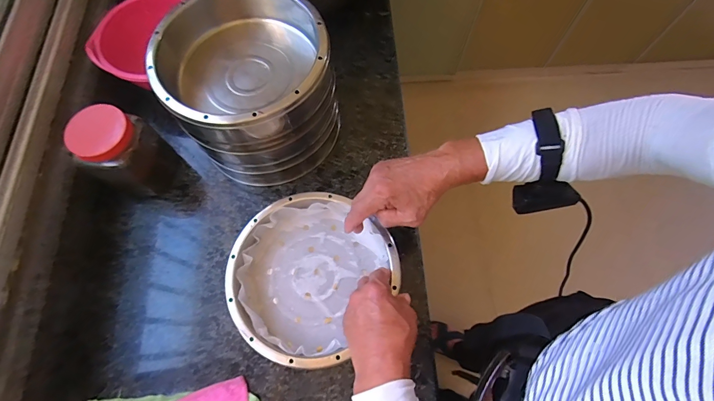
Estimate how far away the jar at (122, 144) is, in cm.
54.0
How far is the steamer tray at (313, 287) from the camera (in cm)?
50.9
